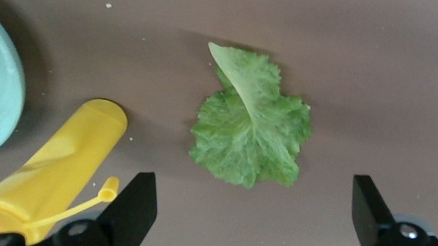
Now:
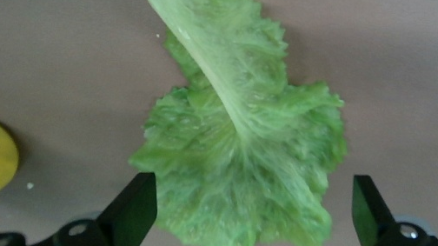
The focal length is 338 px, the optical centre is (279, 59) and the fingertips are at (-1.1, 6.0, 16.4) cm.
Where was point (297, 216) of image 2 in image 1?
[280, 166]
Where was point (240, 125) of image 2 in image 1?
[252, 117]
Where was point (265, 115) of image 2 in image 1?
[266, 112]
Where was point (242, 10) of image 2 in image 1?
[259, 61]
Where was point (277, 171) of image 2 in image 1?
[271, 142]
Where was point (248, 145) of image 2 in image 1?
[256, 127]
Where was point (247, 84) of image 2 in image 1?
[258, 96]
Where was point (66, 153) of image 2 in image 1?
[153, 122]
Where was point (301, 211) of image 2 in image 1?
[282, 164]
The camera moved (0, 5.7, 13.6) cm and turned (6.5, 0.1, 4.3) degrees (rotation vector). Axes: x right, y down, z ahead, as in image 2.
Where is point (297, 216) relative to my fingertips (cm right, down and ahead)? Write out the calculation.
Match in image 1: (280, 166)
Lens distortion: small
Without the rotation = (280, 166) rotated by (-6.5, -0.1, -4.3) degrees = (289, 210)
Disparity in x = 289 - 297 = -8 px, too small to triangulate
Depth by eye ≈ 19.1 cm
Right of the camera = (x - centre x) × depth / focal length = (297 - 279) × 19.1 / 338 = 1.0 cm
Down from the camera = (y - centre y) × depth / focal length = (216 - 59) × 19.1 / 338 = 8.9 cm
From the fingertips = (right, down, depth) - fingertips = (1.0, 8.9, 19.1) - (-1.1, 6.0, 16.4) = (2.1, 2.9, 2.7) cm
Between the fingers? no
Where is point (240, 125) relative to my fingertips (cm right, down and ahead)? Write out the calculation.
Match in image 1: (252, 117)
Lens distortion: small
Without the rotation = (252, 117) rotated by (-6.5, -0.1, -4.3) degrees = (257, 159)
Disparity in y = 159 - 125 = 34 px
Pixels from centre = 159 - 59 = 100 px
Depth = (focal length × move down - pixels from centre × move ahead) / disparity = (338 × 5.7 - 100 × 13.6) / 34 = (1926.6 - 1360) / 34 = 566.6 / 34 = 16.7 cm
Right of the camera = (x - centre x) × depth / focal length = (240 - 279) × 16.7 / 338 = -1.9 cm
Down from the camera = (y - centre y) × depth / focal length = (125 - 59) × 16.7 / 338 = 3.3 cm
From the fingertips = (right, down, depth) - fingertips = (-1.9, 3.3, 16.7) - (-1.1, 6.0, 16.4) = (-0.8, -2.7, 0.3) cm
Between the fingers? no
